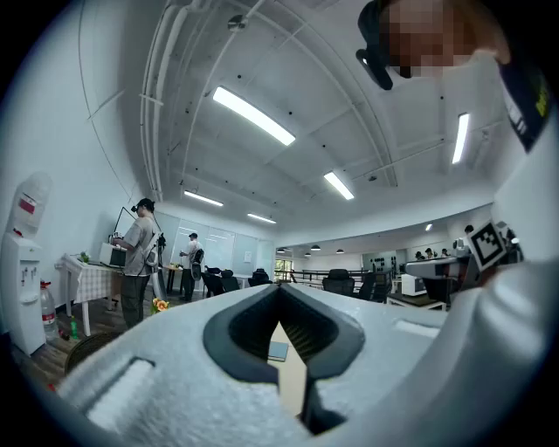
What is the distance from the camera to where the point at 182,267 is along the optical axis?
3.310 meters

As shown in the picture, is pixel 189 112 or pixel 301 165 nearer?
pixel 189 112

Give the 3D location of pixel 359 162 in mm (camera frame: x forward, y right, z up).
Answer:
(2810, 2019, 1416)

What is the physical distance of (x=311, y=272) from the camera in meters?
4.414

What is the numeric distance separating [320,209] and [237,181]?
323.7cm

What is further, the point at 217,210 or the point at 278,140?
the point at 217,210

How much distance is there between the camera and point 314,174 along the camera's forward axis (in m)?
3.588

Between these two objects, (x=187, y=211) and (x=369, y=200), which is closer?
(x=369, y=200)

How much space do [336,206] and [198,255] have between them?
4.623 metres

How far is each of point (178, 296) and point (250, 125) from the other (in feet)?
14.864

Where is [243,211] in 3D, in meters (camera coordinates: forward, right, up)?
(5.667, -1.514, 0.362)

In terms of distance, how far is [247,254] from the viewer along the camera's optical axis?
211.72 inches

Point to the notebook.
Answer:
(278,352)

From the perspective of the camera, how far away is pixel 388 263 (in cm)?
485.3

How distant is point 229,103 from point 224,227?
174.34 inches

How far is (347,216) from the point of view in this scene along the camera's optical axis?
4097mm

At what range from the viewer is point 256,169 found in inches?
133.28

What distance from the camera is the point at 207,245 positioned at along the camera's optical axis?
4.402 meters
